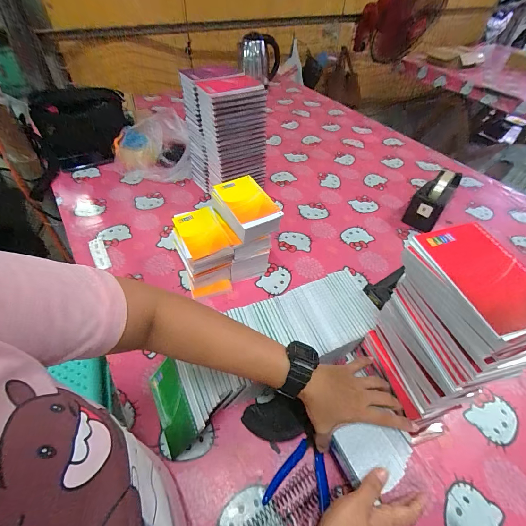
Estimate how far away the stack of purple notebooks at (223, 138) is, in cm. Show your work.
Opposite edges: (208, 68), (208, 193)
Real size ≈ 31.8 cm
Size in the image = 193 − 68 = 125 px
Focal length ≈ 300 px
Depth = focal length × real size / size in the image = 300 × 31.8 / 125 = 76.3 cm
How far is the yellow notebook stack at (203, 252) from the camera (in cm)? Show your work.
Opposite edges: (195, 209), (218, 293)
Real size ≈ 17.8 cm
Size in the image = √((218 − 195)² + (293 − 209)²) = 87 px
Depth = focal length × real size / size in the image = 300 × 17.8 / 87 = 61.4 cm
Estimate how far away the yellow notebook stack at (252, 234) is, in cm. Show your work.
Opposite edges: (236, 178), (262, 274)
Real size ≈ 20.5 cm
Size in the image = √((262 − 236)² + (274 − 178)²) = 99 px
Depth = focal length × real size / size in the image = 300 × 20.5 / 99 = 62.1 cm
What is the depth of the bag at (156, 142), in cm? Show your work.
Opposite edges: (114, 145), (188, 145)
Real size ≈ 23.2 cm
Size in the image = 188 − 114 = 74 px
Depth = focal length × real size / size in the image = 300 × 23.2 / 74 = 94.1 cm
